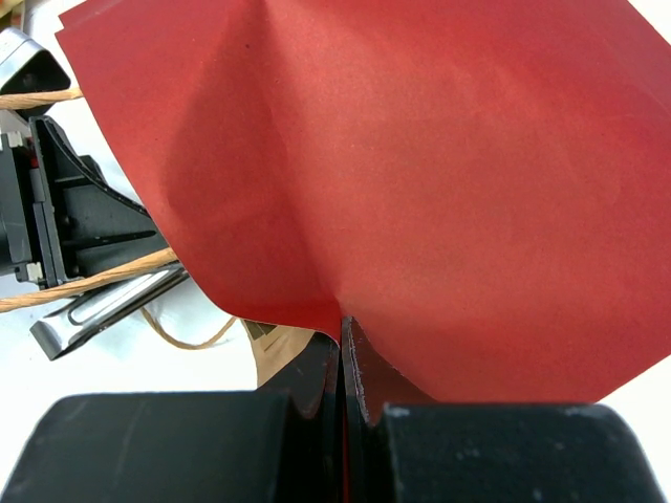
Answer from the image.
what is distance of the point at (626, 184) to the camera
Answer in cm. Answer in a sentence. Answer: The range from the camera to the point at (626, 184) is 17.1 cm.
When you look at this picture and think about how far things are from the camera, which would you say is nearer, the point at (369, 359) or the point at (394, 318)? Answer in a sentence. Answer: Between the point at (369, 359) and the point at (394, 318), the one that comes first in depth is the point at (369, 359).
Looking at this photo, what's the depth of the point at (127, 232) (cm)? Answer in a sentence. Answer: The point at (127, 232) lies at roughly 24.4 cm from the camera.
What distance separates the point at (86, 316) from the camera (cm)? Answer in a sentence. Answer: Relative to the camera, the point at (86, 316) sits at a depth of 25.4 cm.
Please tell me the depth of the point at (518, 330) as seen from the camera. Answer in cm. Answer in a sentence. Answer: The point at (518, 330) is at a depth of 15.0 cm.
Measure the straight-line distance from the point at (518, 330) to the point at (394, 318). Answer in cm. Answer in a sentence. Answer: The Euclidean distance from the point at (518, 330) to the point at (394, 318) measures 4.6 cm.
Quick one: depth of the point at (329, 241) (cm)? Answer in a sentence. Answer: In this image, the depth of the point at (329, 241) is roughly 14.8 cm.
What's the spatial distance between the point at (127, 232) and the point at (626, 184) (cm)? Answer in a sentence. Answer: Measured point to point, the point at (127, 232) and the point at (626, 184) are 25.9 cm apart.
